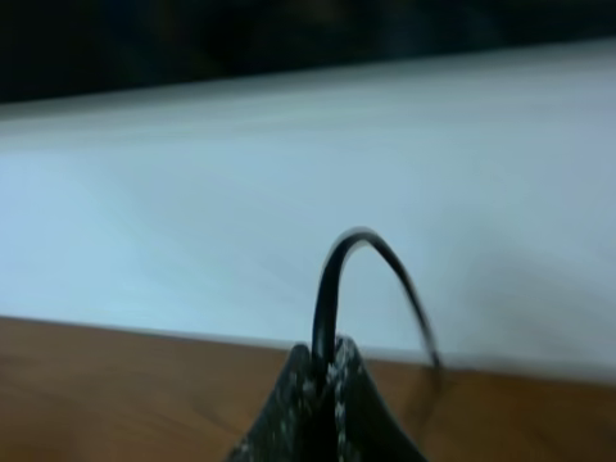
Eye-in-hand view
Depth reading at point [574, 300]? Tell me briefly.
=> Measured from the camera, point [574, 300] is 46.1 centimetres away.
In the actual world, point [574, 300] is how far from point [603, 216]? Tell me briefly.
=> The distance separating point [574, 300] and point [603, 216] is roughly 11.8 centimetres.
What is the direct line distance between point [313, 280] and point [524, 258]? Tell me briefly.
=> Going straight from point [313, 280] to point [524, 258] covers 24.3 centimetres.
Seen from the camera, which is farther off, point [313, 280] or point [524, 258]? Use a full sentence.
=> Out of point [313, 280] and point [524, 258], the one further from the camera is point [313, 280].
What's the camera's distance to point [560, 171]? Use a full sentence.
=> The distance between the camera and point [560, 171] comes out to 37.0 centimetres.
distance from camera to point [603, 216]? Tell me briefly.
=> Point [603, 216] lies at roughly 38.9 centimetres from the camera.
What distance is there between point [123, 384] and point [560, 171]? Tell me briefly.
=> The distance separating point [123, 384] and point [560, 171] is roughly 63.2 centimetres.
